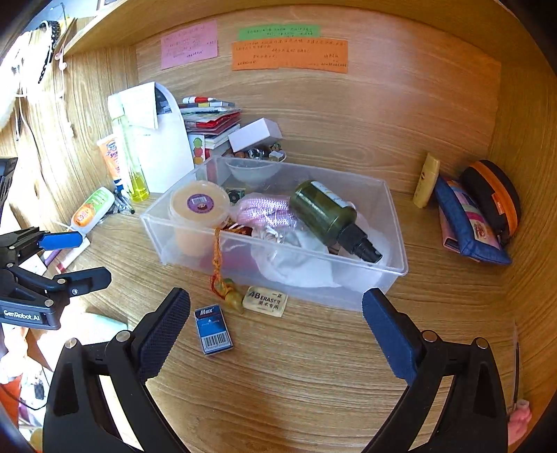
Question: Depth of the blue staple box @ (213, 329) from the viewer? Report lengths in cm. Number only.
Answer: 17.6

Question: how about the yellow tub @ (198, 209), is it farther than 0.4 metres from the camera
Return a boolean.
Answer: False

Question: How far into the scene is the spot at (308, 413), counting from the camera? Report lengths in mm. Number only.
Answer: 123

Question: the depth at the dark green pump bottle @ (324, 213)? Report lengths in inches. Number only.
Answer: 6.8

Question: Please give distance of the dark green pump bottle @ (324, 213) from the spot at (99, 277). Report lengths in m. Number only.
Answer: 0.192

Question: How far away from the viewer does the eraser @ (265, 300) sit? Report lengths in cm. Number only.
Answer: 19.8

